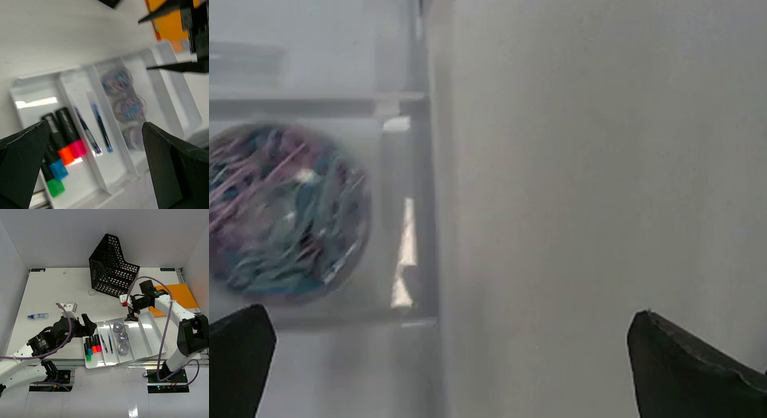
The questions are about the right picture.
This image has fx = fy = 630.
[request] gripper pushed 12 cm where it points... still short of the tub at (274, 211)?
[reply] No.
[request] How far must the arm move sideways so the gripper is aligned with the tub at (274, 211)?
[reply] Maybe 5.7 cm left.
